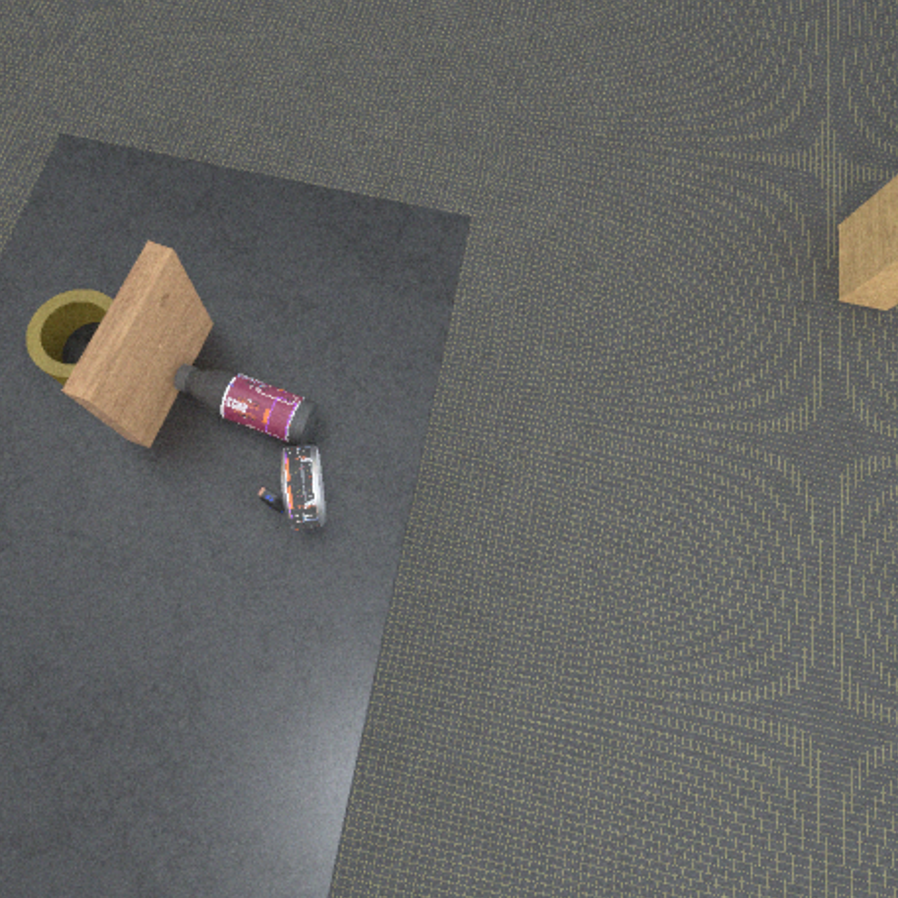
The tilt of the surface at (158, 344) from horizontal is 90 deg.
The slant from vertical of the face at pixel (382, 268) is 90 deg.
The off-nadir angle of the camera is 17 deg.
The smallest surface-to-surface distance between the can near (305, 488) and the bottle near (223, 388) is 8 mm.
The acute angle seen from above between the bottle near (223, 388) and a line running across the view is 19 deg.
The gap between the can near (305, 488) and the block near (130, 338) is 150 mm.
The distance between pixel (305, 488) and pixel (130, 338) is 211 mm.
